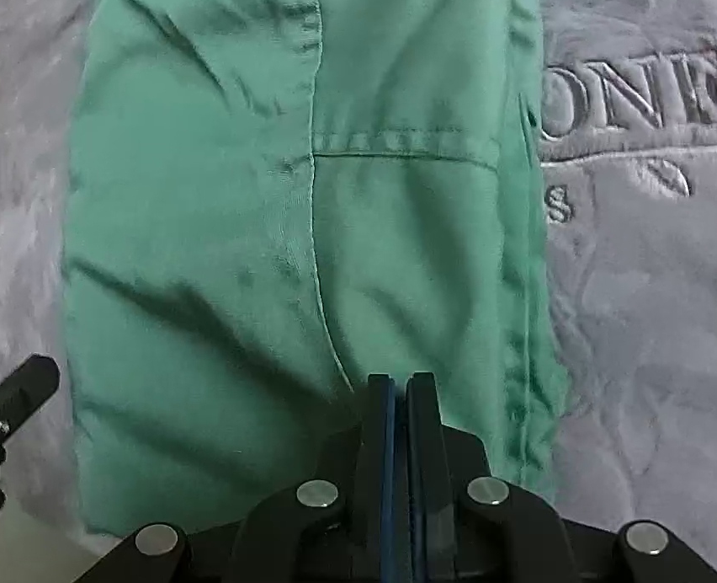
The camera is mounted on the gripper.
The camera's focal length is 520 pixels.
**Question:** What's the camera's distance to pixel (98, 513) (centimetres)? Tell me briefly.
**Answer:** 24.0cm, roughly.

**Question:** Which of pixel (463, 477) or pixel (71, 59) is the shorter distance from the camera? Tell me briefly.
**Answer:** Looks like pixel (463, 477).

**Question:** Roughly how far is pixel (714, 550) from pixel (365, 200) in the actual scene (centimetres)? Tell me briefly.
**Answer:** 16.3cm or so.

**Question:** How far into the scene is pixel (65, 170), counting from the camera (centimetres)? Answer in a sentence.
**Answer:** It's 35.6cm away.

